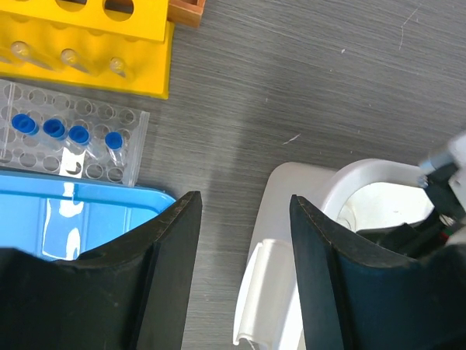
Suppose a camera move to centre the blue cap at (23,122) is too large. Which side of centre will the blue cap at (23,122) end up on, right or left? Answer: Right.
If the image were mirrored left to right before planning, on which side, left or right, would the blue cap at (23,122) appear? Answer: Right.
